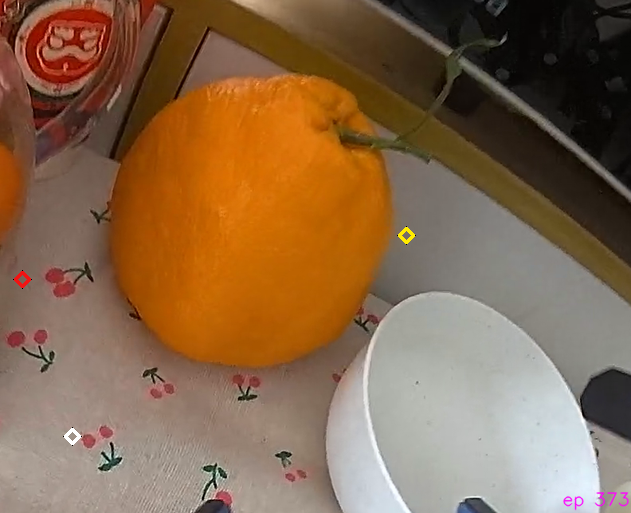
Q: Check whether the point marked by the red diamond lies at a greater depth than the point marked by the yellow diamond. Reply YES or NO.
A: NO.
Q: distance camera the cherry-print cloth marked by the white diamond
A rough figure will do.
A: 16 cm.
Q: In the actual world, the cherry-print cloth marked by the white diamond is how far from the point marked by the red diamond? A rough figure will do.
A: 6 cm.
